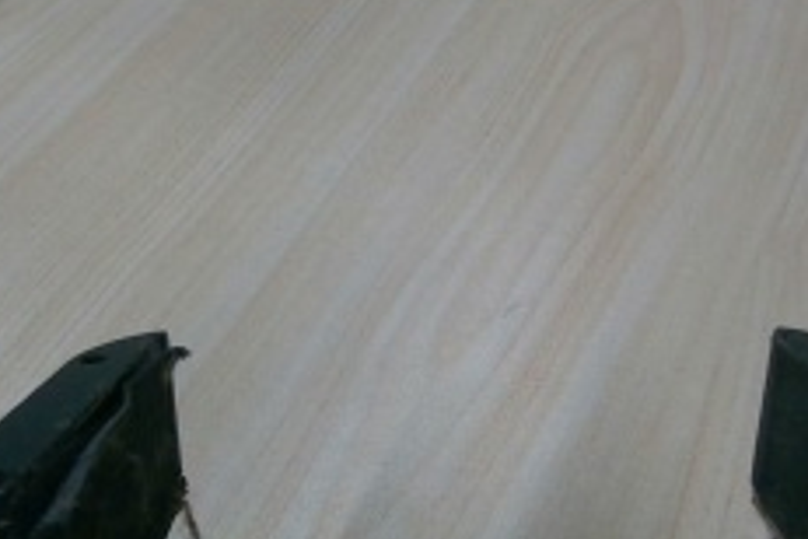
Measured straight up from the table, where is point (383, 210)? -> Its height is 0 mm.
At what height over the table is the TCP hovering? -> The drop is 30 mm.
